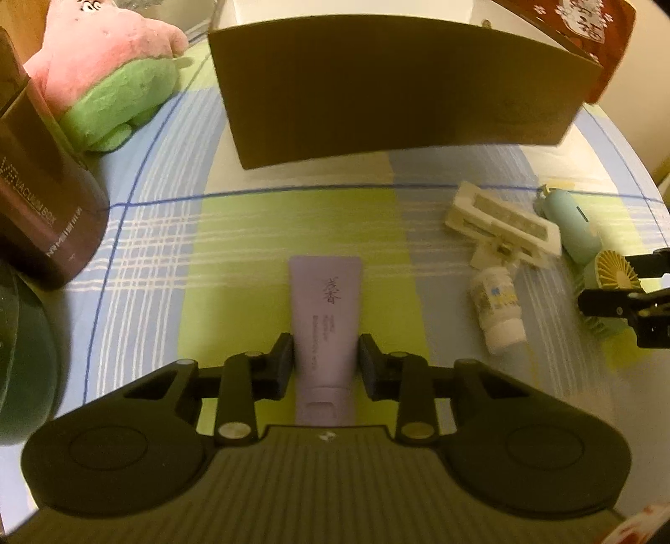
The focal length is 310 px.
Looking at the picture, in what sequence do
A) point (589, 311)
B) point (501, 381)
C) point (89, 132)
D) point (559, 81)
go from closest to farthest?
1. point (501, 381)
2. point (589, 311)
3. point (559, 81)
4. point (89, 132)

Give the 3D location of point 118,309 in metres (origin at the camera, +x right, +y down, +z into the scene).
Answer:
(-0.145, 0.030, 0.180)

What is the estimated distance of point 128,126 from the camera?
0.254 metres

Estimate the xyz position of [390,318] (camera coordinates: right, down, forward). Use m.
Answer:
(0.038, 0.031, 0.181)

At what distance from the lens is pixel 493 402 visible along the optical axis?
0.214 ft

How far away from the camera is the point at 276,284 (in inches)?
7.53

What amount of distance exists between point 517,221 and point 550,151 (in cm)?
16.5

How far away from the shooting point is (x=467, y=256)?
0.201m

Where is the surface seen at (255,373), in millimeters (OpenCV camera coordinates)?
(-25, 37, 101)

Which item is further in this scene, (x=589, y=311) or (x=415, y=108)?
(x=415, y=108)

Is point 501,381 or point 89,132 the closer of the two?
point 501,381

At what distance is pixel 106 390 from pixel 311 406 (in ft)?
0.446

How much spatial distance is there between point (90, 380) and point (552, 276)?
0.339 m

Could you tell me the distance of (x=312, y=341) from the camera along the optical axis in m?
0.146

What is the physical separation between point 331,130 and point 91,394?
0.253m

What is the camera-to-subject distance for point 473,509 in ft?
0.119

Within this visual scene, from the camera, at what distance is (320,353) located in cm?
14.3

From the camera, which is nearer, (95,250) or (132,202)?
(95,250)

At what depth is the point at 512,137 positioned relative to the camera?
0.817ft

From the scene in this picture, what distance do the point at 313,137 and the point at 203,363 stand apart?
172 mm

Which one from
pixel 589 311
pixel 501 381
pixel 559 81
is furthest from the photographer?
pixel 559 81

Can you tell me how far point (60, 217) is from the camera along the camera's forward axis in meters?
0.158

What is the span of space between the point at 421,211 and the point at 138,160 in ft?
0.842
